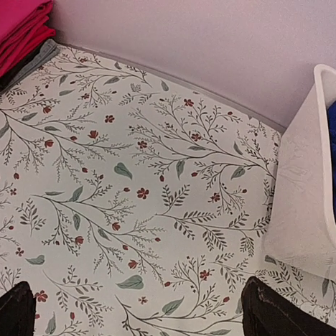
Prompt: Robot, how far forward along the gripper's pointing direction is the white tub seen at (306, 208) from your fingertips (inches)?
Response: about 4.3 in

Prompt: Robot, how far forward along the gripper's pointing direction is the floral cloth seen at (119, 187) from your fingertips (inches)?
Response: about 9.6 in

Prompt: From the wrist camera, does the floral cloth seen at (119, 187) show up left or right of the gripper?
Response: left

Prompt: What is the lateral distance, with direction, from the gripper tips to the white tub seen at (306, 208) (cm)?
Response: 17.7 cm to the right

